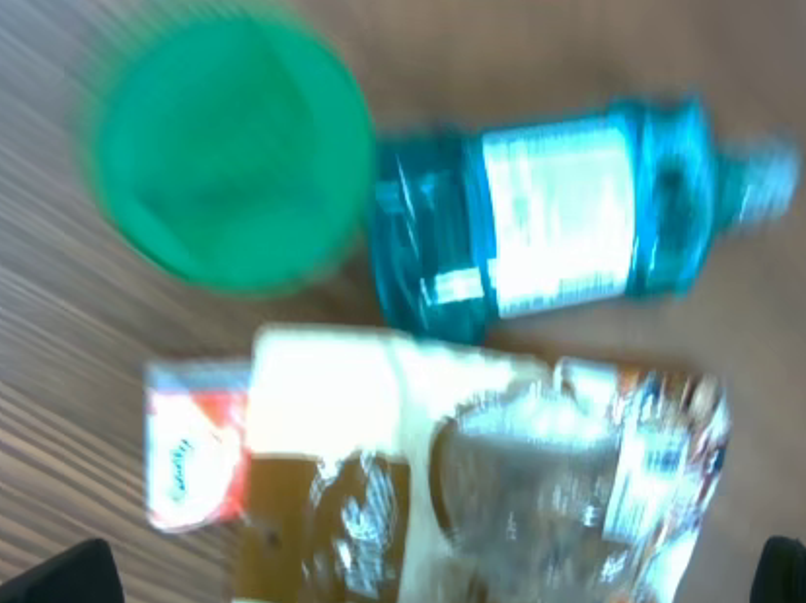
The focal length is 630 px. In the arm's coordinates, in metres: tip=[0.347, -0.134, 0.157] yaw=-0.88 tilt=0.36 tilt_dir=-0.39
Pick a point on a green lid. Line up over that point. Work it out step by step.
Green lid: at (228, 156)
Going straight down, the gripper lands at: (310, 337)
Error right in the picture ≈ -0.023 m
Error up in the picture ≈ 0.060 m
Picture right, in the arm's axes = (cos(yaw), sin(yaw)) = (cos(-0.88), sin(-0.88)) = (0.637, -0.771)
Picture up, in the arm's axes = (-sin(yaw), cos(yaw)) = (0.771, 0.637)
Move = error right · picture right + error up · picture up = -0.023 · (0.637, -0.771) + 0.060 · (0.771, 0.637) = (0.032, 0.056) m
New position = tip + move = (0.347, -0.134) + (0.032, 0.056) = (0.379, -0.078) m
Distance to move = √(0.032² + 0.056²) = 0.064 m
Already lined up (within 0.02 m)? 0.064 ≥ 0.02, so no
